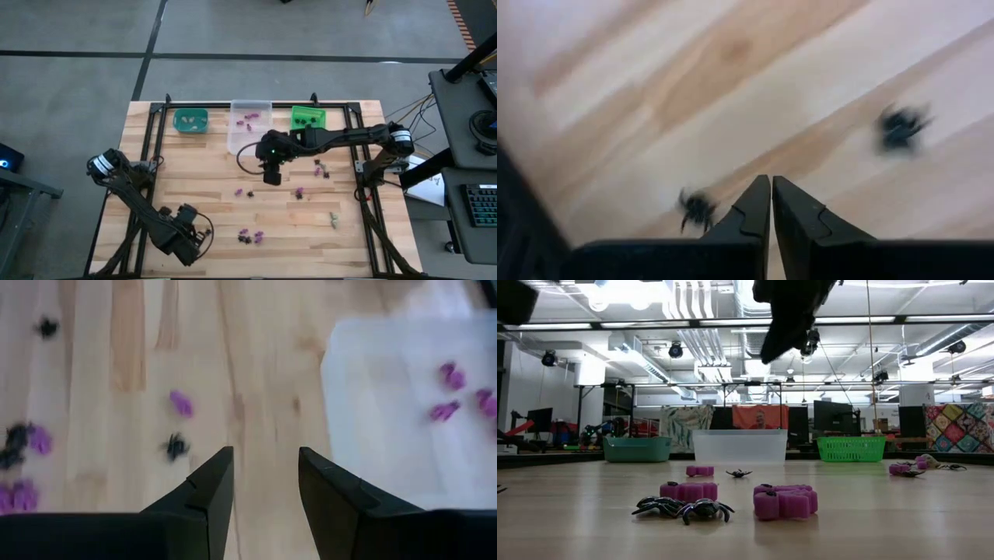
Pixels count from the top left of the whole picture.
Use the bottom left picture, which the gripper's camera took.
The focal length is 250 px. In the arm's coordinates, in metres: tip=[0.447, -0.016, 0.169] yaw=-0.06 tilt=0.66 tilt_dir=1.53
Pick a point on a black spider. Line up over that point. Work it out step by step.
Black spider: pixel (176, 444)
Where the gripper would land: (258, 483)
Error right in the picture ≈ -0.089 m
Error up in the picture ≈ 0.040 m
Picture right, in the arm's axes = (cos(yaw), sin(yaw)) = (cos(-0.06), sin(-0.06)) = (0.998, -0.060)
Picture up, in the arm's axes = (-sin(yaw), cos(yaw)) = (0.060, 0.998)
Move = error right × picture right + error up × picture up = -0.089 × (0.998, -0.060) + 0.040 × (0.060, 0.998) = (-0.086, 0.045) m
Target = tip + move = (0.447, -0.016) + (-0.086, 0.045) = (0.361, 0.029) m
Distance to move = √((-0.086)² + 0.045²) = 0.097 m
Already lined up (within 0.02 m)? 0.097 ≥ 0.02, so no
